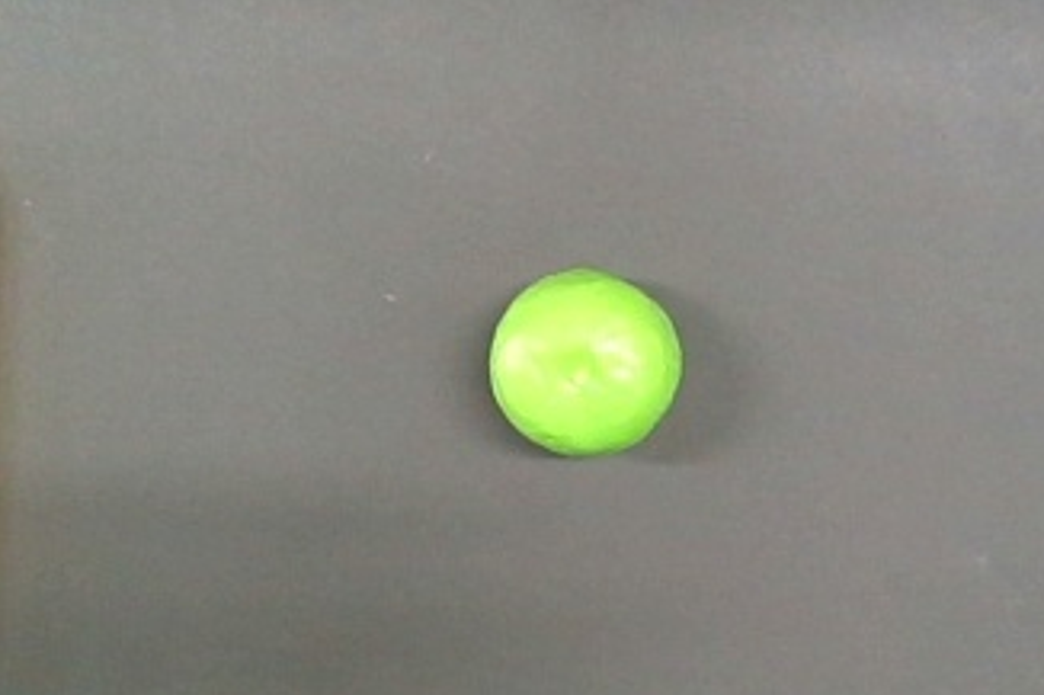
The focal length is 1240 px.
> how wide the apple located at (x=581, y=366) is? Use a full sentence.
For the apple located at (x=581, y=366), the width is 8 centimetres.
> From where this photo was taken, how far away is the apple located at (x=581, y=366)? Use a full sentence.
The camera is separated from the apple located at (x=581, y=366) by 48 centimetres.
